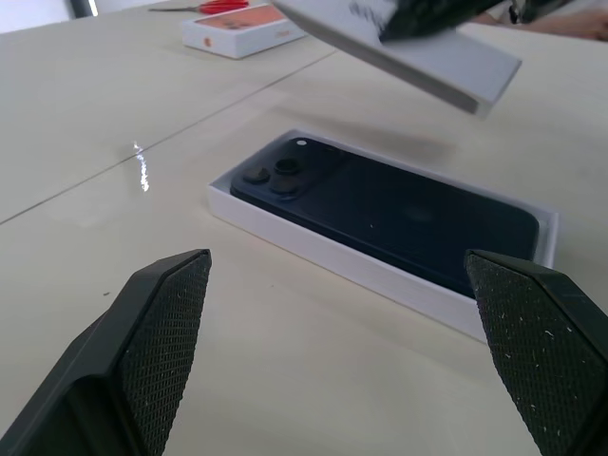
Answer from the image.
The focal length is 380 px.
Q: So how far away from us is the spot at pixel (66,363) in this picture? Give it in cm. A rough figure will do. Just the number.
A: 6
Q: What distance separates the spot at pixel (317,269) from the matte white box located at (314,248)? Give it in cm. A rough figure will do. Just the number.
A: 1
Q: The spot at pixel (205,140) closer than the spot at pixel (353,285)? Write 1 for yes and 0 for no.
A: 0
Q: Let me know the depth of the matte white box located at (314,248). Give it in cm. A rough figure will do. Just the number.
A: 19
